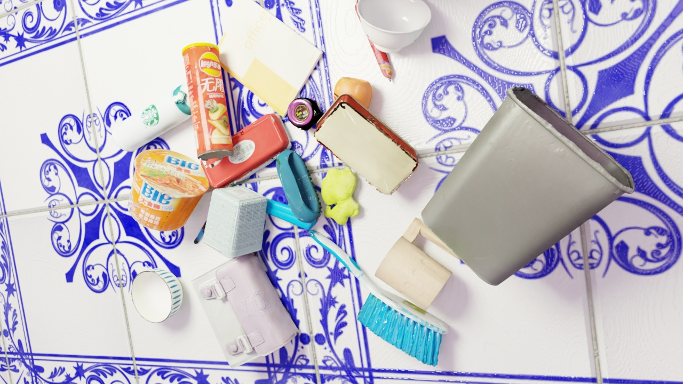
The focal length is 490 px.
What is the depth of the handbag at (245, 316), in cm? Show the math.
Opposite edges: (223, 263), (269, 354)
Physical size parallel to the image plane ≈ 20.3 cm
Size in pixels = √((269 − 223)² + (354 − 263)²) = 102 px
Distance = focal length × physical size ÷ size in pixels = 490 × 20.3 ÷ 102 = 97.5 cm
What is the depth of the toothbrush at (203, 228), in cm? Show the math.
Opposite edges: (234, 182), (194, 243)
Physical size parallel to the image plane ≈ 14.9 cm
Size in pixels = √((234 − 194)² + (243 − 182)²) = 73 px
Distance = focal length × physical size ÷ size in pixels = 490 × 14.9 ÷ 73 = 100.0 cm
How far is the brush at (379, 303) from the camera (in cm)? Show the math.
Opposite edges: (308, 231), (445, 332)
Physical size parallel to the image plane ≈ 30.8 cm
Size in pixels = √((445 − 308)² + (332 − 231)²) = 170 px
Distance = focal length × physical size ÷ size in pixels = 490 × 30.8 ÷ 170 = 88.8 cm
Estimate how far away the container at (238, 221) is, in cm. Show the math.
Opposite edges: (235, 186), (235, 257)
Physical size parallel to the image plane ≈ 13.7 cm
Size in pixels = 257 − 186 = 71 px
Distance = focal length × physical size ÷ size in pixels = 490 × 13.7 ÷ 71 = 94.5 cm
